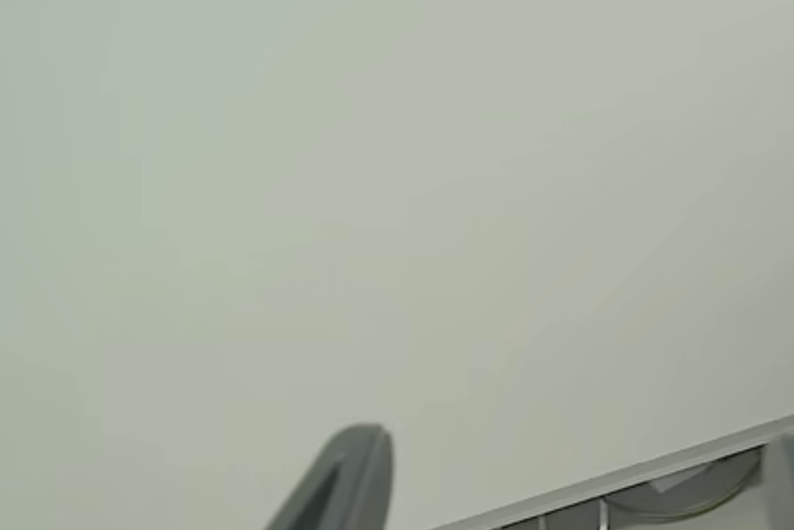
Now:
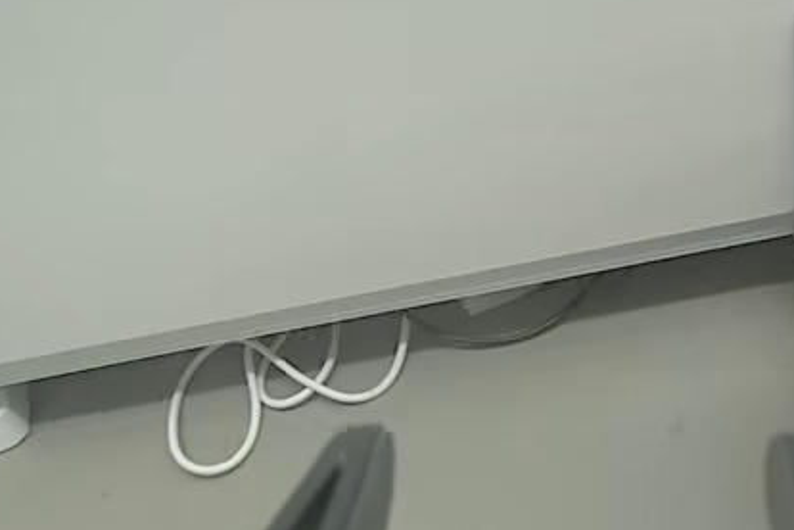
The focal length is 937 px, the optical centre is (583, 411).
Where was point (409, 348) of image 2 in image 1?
[609, 528]
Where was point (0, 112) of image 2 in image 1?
[280, 377]
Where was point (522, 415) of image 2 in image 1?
out of view
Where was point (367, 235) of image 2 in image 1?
[568, 436]
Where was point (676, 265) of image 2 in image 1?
out of view
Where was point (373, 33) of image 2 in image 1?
[563, 277]
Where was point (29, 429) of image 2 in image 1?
out of view
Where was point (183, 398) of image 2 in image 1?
out of view
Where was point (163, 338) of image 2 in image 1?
out of view
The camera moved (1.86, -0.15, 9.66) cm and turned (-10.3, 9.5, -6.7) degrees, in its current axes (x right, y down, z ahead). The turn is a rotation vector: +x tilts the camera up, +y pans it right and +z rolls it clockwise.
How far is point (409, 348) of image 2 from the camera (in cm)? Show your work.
Match in image 1: (609, 528)
Lens distortion: small
Without the rotation = (609, 528) rotated by (10.3, -9.5, 6.7) degrees = (449, 352)
Disparity in x = 449 − 409 = 40 px
Pixels from centre = 449 − 583 = -134 px
Depth = (focal length × move right − pixels from centre × move ahead) ÷ disparity = (937 × 1.86 − (-134) × 9.66) ÷ 40 = (1742.82 − (-1294.44)) ÷ 40 = 3037.26 ÷ 40 = 75.9 cm
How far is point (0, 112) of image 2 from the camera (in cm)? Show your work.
Match in image 1: (280, 377)
Lens distortion: too large to triangulate
Estimated depth ≈ 57.3 cm
